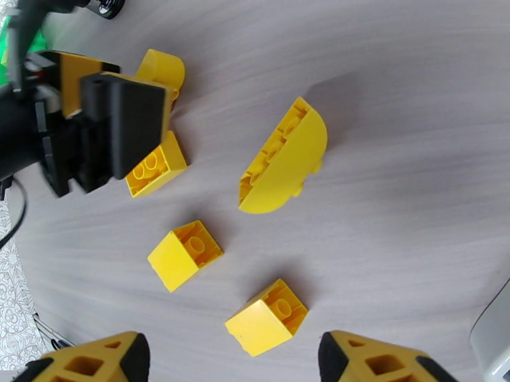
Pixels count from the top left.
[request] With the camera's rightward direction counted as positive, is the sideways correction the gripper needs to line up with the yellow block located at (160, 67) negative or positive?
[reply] negative
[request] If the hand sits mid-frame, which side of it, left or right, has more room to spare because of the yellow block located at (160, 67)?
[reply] right
